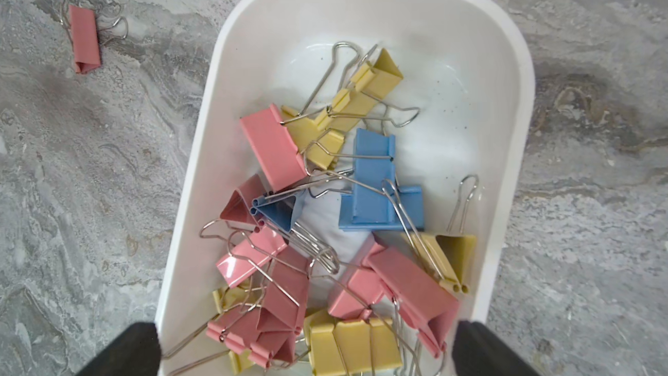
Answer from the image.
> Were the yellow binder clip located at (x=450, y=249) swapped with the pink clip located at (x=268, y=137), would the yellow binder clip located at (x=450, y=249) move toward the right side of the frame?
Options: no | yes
no
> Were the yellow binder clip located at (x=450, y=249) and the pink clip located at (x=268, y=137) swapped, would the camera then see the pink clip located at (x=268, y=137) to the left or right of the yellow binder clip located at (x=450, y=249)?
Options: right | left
right
